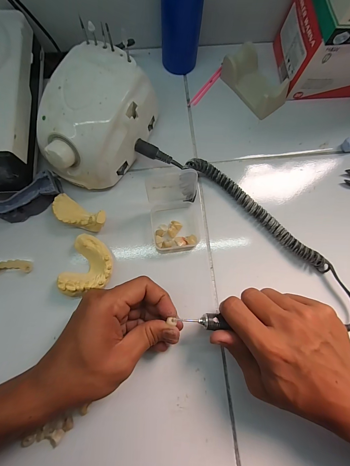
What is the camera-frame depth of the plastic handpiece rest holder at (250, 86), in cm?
33.5
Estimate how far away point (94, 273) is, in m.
0.258
